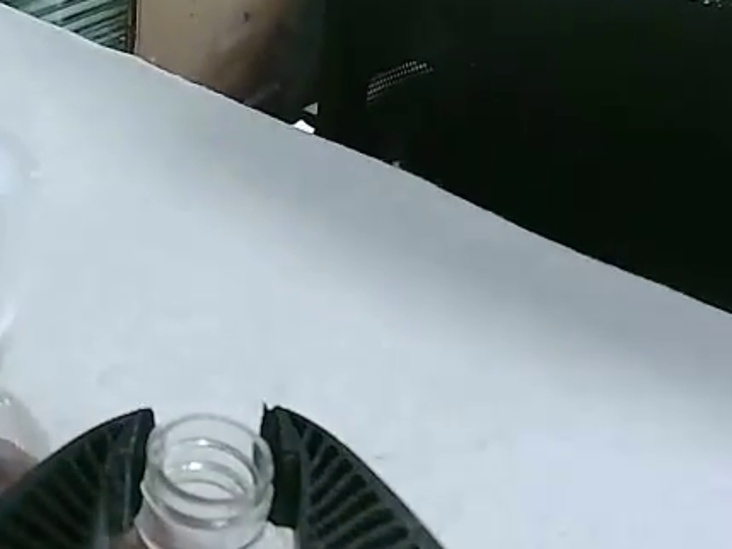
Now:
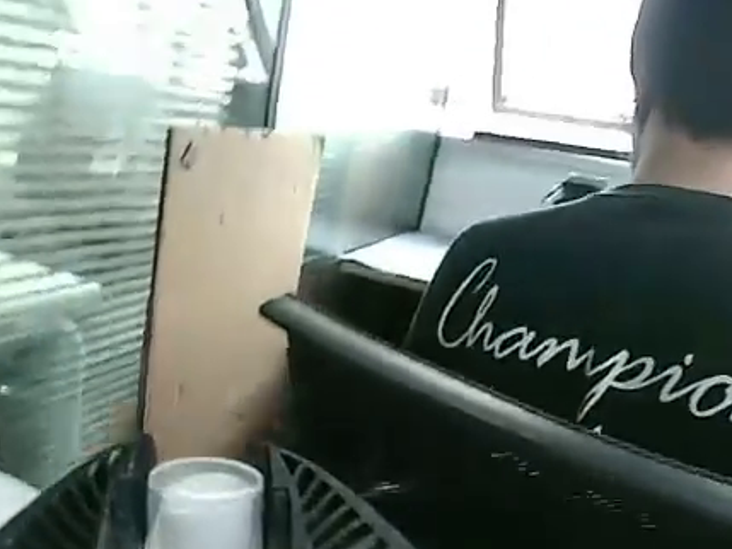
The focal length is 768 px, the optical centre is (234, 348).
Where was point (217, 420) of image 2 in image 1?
[219, 19]
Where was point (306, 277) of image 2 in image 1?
out of view
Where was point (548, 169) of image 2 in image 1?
out of view
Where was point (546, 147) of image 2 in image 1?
out of view
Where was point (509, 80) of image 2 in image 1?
out of view
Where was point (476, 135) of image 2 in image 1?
out of view
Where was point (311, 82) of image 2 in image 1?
out of view
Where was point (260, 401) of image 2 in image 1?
[269, 3]
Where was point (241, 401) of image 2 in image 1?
out of view
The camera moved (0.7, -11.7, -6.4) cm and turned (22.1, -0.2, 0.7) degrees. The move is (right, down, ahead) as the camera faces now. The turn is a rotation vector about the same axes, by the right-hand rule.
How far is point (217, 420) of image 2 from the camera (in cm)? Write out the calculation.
Same point in image 1: (219, 19)
Lens distortion: small
With the camera's turn undone = (219, 19) rotated by (-22.1, 0.2, -0.7) degrees = (221, 334)
Shift in y = 334 - 420 = -86 px
Pixels from centre = 334 - 348 = -14 px
Depth = (focal length · move down - pixels from centre · move ahead) / shift = (768 · (-11.7) - (-14) · (-6.4)) / (-86) = (-8985.6 - 89.6) / (-86) = -9075.2 / (-86) = 105.5 cm
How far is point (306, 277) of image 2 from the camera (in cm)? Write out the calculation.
Same point in image 1: out of view, so can't triangulate
Depth by eye ≈ 125.1 cm
